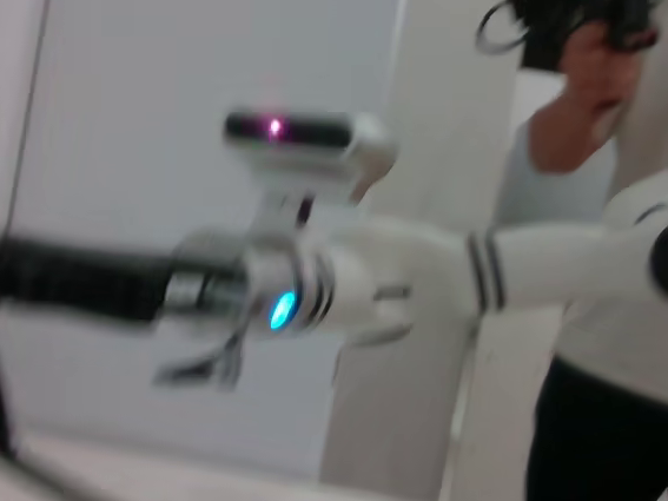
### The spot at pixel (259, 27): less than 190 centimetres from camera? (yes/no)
yes

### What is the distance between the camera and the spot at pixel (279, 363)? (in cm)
80.6 centimetres

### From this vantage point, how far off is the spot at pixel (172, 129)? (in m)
0.792 metres

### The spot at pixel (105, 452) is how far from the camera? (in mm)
779 millimetres

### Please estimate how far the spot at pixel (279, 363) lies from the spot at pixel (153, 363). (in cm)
14.1 centimetres

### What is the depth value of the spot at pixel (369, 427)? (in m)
1.742 metres

